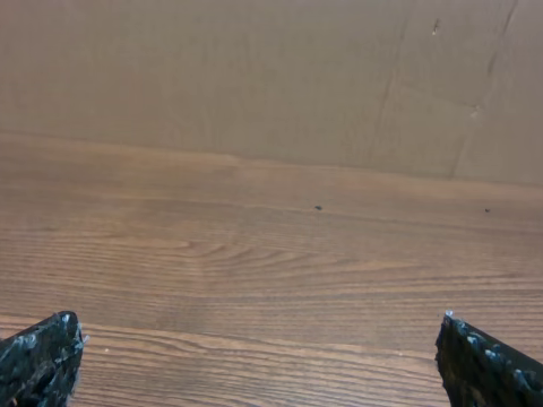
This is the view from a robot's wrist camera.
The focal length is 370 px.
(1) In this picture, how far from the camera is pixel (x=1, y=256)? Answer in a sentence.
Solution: The range from the camera to pixel (x=1, y=256) is 35 centimeters.
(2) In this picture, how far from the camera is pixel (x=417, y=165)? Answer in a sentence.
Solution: The range from the camera to pixel (x=417, y=165) is 63 centimeters.
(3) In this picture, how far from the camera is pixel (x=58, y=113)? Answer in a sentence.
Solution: The range from the camera to pixel (x=58, y=113) is 60 centimeters.
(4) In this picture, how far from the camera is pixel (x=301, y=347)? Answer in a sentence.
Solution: The range from the camera to pixel (x=301, y=347) is 30 centimeters.
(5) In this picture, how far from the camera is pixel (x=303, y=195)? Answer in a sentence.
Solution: The range from the camera to pixel (x=303, y=195) is 52 centimeters.
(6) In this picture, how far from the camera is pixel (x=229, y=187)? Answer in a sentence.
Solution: The range from the camera to pixel (x=229, y=187) is 52 centimeters.
